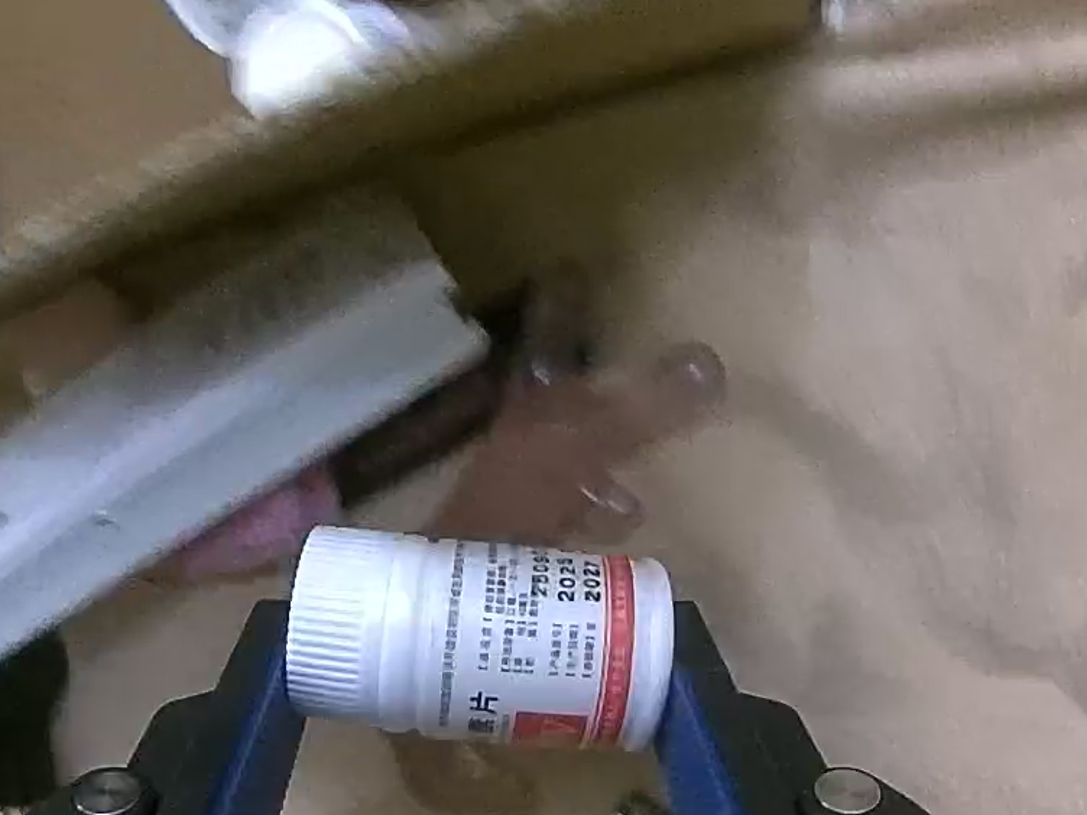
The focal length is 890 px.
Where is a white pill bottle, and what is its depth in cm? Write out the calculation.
Location: (477, 640)
Opposite edges: (287, 622), (674, 661)
Apparent span = √((674 − 287)² + (661 − 622)²) = 389 px
True span ≈ 4.7 cm
Distance = focal length × true span ÷ apparent span = 890 × 4.7 ÷ 389 = 10.8 cm
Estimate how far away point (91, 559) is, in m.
0.15
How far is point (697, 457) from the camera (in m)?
0.14
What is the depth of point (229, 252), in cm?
17.8
